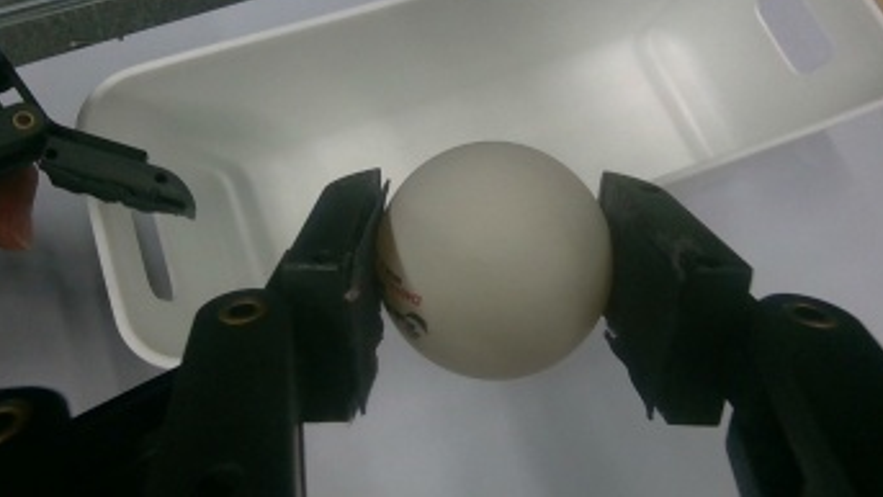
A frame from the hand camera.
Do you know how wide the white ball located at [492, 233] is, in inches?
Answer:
1.4
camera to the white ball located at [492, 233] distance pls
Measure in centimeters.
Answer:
8.3
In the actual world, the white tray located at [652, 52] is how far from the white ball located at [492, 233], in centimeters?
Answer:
25.8
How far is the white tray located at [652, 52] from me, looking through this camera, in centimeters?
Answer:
30.2
